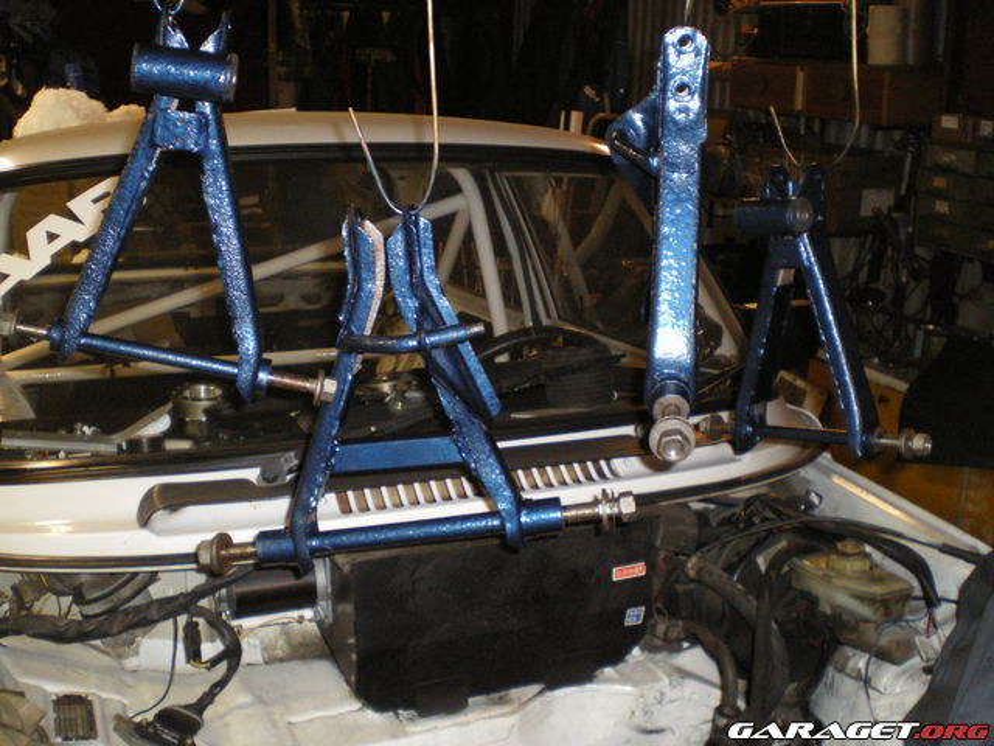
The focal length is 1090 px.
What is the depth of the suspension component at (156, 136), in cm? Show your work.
Edge pixels: (176, 0), (97, 346)
Actual size ≈ 29.3 cm
Size in pixels = √((176 - 97)² + (346 - 0)²) = 355 px
Distance from the camera = focal length × actual size / size in pixels = 1090 × 29.3 / 355 = 90.0 cm
